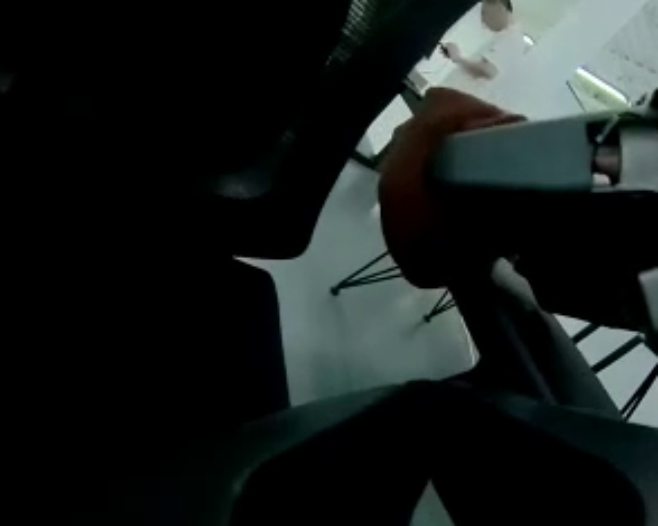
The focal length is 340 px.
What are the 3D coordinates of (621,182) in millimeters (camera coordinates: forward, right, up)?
(94, 109, 29)

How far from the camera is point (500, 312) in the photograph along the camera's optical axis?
0.484ft

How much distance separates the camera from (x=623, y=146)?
0.299 feet

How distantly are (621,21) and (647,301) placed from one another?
2.420m

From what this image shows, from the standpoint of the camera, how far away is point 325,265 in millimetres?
1198

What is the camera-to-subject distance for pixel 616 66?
9.084 feet

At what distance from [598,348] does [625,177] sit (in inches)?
80.73

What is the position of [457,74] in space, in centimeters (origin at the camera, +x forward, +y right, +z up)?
(172.2, 72.4, 113.3)

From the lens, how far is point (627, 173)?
3.60 inches

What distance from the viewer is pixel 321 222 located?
135.1 centimetres

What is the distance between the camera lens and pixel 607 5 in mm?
1185

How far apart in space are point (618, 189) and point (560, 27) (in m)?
2.256

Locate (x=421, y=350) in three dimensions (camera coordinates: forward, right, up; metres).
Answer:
(1.172, 0.320, -0.319)

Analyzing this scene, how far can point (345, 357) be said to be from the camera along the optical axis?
38.60 inches

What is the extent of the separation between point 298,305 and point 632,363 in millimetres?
1841

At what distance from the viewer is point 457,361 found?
123.2 centimetres

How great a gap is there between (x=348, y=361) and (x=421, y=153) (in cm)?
87.9
